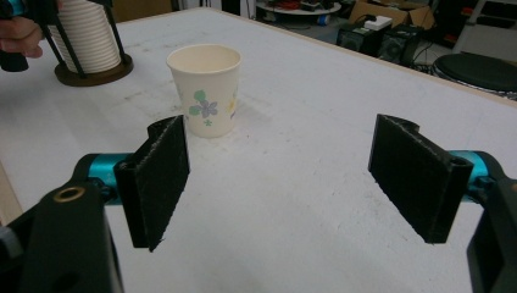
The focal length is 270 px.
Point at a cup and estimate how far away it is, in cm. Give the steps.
Location: (204, 64)
Edges: (204, 44), (204, 137)
Size in the image = 137 - 44 = 93 px
Actual size ~ 9.9 cm
Depth = focal length * actual size / size in the image = 270 * 9.9 / 93 = 28.7 cm
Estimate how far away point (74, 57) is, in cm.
35.5
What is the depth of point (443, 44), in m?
2.313
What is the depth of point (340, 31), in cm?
155.2
